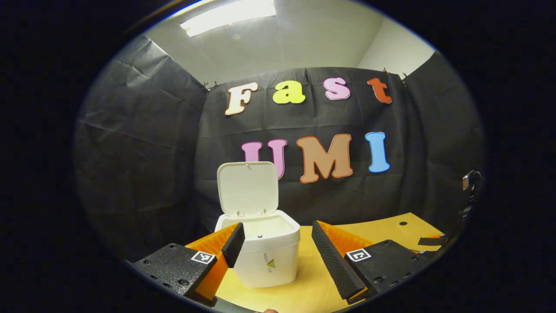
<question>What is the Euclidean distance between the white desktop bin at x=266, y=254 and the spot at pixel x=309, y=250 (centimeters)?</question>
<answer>36.2 cm</answer>
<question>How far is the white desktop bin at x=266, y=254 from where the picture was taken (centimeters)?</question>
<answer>23.7 cm</answer>
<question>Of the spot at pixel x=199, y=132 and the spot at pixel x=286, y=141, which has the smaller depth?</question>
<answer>the spot at pixel x=286, y=141</answer>
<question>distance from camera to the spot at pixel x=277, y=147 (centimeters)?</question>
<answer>82.3 cm</answer>
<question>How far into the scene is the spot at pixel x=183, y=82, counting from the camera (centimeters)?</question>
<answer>69.1 cm</answer>
